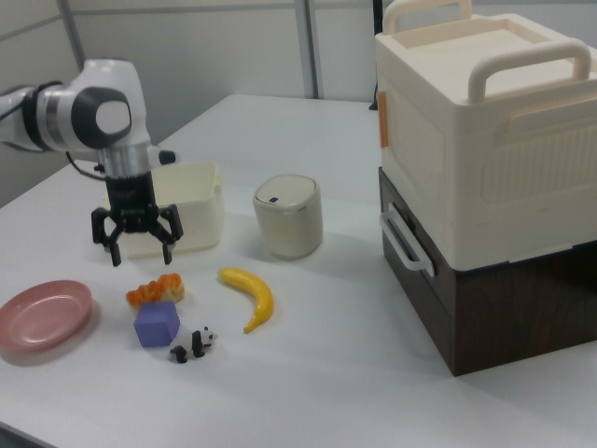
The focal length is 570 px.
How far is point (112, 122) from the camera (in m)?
0.828
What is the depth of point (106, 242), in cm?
98.2
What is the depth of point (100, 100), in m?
0.807
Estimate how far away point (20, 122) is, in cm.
81.9
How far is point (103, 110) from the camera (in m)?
0.810
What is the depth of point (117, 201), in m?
0.931
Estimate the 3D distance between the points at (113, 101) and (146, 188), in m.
0.168
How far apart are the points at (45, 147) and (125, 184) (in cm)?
13.2
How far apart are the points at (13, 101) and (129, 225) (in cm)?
26.5
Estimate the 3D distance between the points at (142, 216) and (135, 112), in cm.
17.6
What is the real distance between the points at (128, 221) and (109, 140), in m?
0.179
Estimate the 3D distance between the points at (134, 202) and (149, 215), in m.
0.040
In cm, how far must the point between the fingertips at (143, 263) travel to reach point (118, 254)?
4.8
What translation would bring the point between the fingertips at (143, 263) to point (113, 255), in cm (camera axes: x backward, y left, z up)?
1.3, 4.9, 1.6
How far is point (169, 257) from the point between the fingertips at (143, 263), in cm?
5.3
